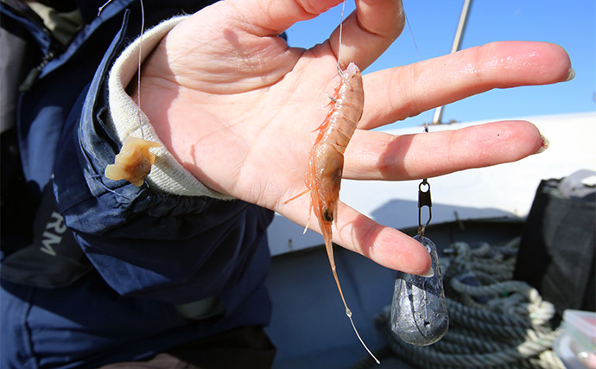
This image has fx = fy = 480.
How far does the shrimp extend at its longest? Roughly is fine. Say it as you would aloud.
thirteen centimetres
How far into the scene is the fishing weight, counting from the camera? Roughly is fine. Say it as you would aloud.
twenty-three centimetres
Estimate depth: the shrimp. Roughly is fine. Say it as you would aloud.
twenty-one centimetres
